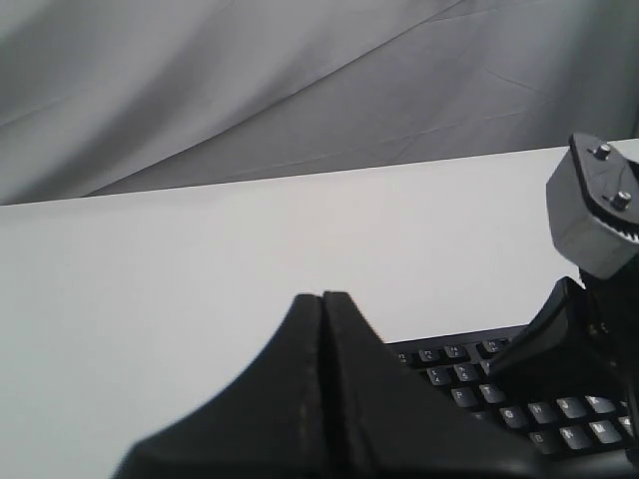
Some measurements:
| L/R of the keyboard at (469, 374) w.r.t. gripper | Right |
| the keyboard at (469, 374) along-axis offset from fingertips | 6.6 in |
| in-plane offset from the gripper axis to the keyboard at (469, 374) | Right 3.9 in / down 5.5 in |
